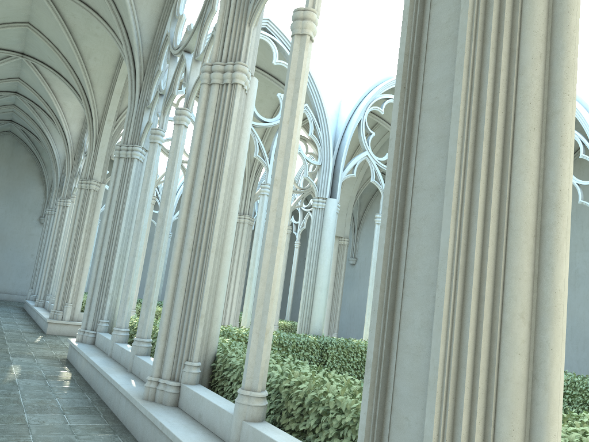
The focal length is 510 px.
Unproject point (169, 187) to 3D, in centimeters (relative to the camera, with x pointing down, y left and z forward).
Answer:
(-47, 174, 715)

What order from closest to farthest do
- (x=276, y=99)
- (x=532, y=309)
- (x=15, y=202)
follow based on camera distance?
(x=532, y=309) < (x=276, y=99) < (x=15, y=202)

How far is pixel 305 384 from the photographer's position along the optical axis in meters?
4.11

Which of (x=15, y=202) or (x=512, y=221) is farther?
(x=15, y=202)

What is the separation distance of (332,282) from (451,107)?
15387mm

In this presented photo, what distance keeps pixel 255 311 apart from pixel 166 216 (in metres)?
3.42

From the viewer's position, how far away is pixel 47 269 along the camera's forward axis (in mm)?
17193

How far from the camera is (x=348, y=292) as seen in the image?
23839mm

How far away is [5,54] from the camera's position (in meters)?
15.3

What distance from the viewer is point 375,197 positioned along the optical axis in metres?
23.5

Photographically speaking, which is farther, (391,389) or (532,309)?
(391,389)

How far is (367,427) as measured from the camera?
93.2 inches

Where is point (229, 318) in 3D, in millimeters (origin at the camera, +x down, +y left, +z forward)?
(2943, 1970, 15395)

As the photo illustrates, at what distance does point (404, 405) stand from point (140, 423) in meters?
3.59

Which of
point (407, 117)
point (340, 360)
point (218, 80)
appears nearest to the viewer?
point (407, 117)

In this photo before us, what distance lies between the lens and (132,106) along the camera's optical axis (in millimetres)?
9926

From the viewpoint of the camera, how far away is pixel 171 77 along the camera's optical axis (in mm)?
8703

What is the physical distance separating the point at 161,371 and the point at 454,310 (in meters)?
3.95

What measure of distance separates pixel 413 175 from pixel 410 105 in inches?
14.8

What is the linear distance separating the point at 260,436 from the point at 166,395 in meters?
1.82

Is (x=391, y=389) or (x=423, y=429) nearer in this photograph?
(x=423, y=429)

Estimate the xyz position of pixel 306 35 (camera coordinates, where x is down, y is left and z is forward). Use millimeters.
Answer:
(-1618, -103, 4448)

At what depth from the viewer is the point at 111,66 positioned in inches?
525
